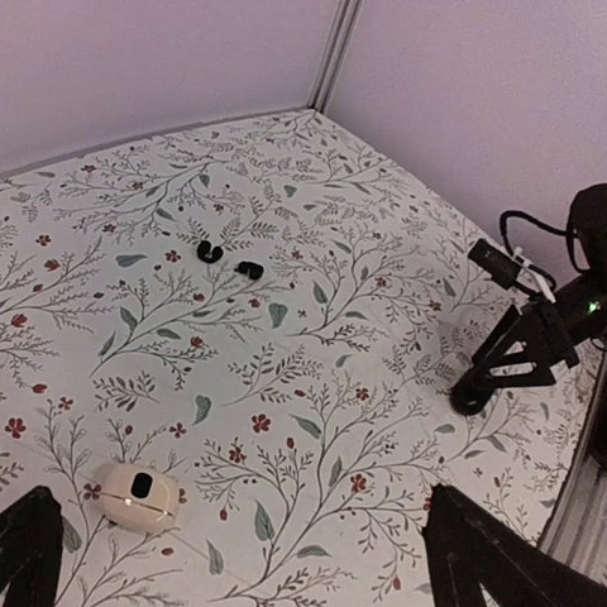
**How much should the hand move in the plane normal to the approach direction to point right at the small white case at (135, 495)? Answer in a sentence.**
To line the gripper up with the small white case at (135, 495) in its own frame, it should move 7.2 cm left and 14.4 cm down.

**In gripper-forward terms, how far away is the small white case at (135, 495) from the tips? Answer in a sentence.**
Along where the gripper points, the separation between its tips and the small white case at (135, 495) is 11.7 cm.

